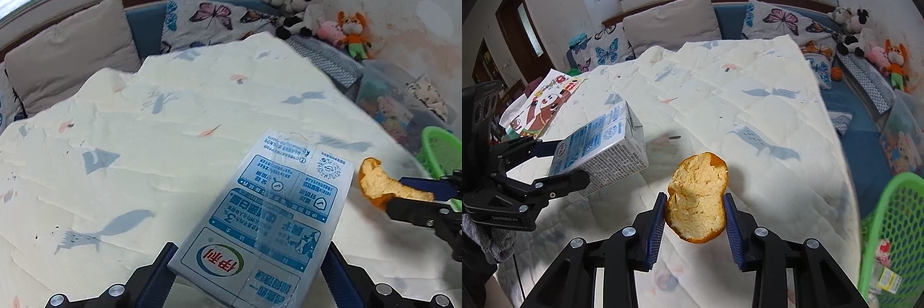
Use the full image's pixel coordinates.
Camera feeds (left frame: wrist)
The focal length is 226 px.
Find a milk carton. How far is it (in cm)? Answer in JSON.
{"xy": [263, 227], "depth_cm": 10.7}
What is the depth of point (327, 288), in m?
0.16
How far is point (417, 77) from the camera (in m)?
0.74
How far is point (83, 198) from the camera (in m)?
0.18
